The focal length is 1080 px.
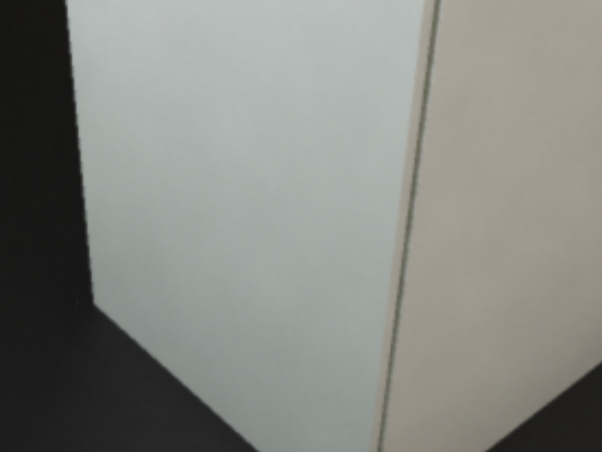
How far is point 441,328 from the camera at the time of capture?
49.4cm

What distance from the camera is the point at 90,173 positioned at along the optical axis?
605mm

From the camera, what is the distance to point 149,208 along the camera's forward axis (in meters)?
0.571

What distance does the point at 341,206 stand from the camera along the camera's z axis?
1.478 feet

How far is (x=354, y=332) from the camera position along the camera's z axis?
1.579 ft

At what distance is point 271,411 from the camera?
564 mm

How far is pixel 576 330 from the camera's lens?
0.611 metres
